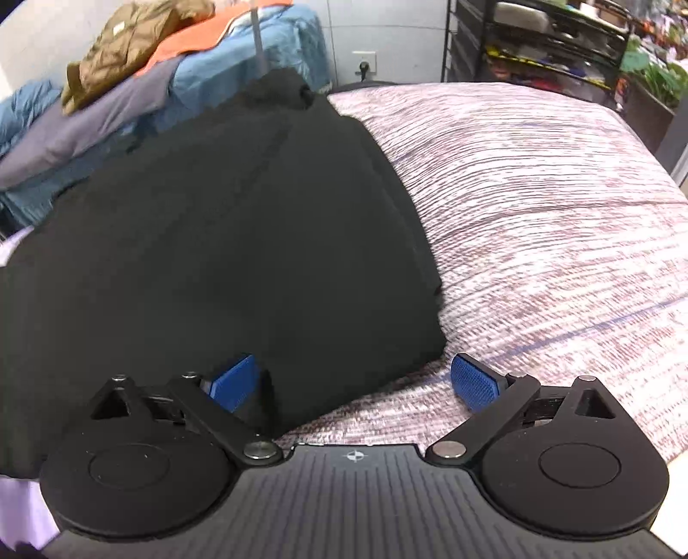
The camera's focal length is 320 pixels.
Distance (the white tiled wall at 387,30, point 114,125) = 91.8 cm
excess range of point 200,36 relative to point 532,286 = 35.2 cm
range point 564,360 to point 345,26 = 122.3 cm
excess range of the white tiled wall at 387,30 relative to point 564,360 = 77.0 cm
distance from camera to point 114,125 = 51.6 cm
